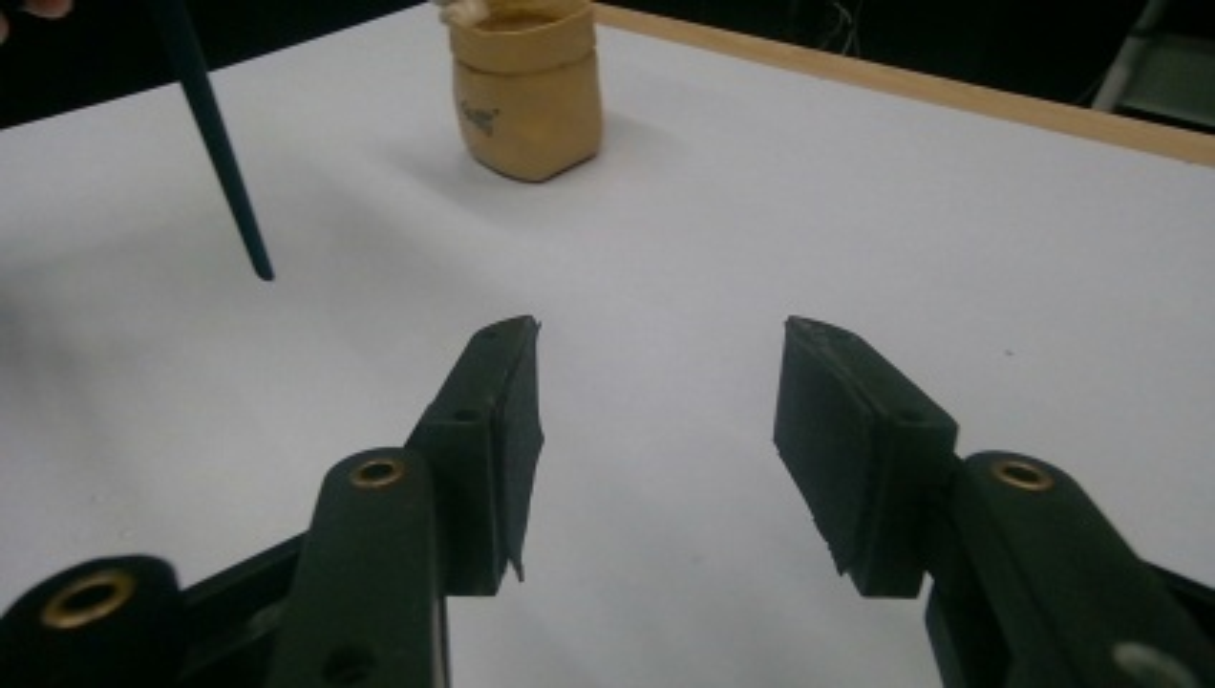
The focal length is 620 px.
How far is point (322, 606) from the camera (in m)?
0.05
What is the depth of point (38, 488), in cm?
20.7
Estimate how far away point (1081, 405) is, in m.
0.20
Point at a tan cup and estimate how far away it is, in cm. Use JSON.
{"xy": [528, 107], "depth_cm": 30.4}
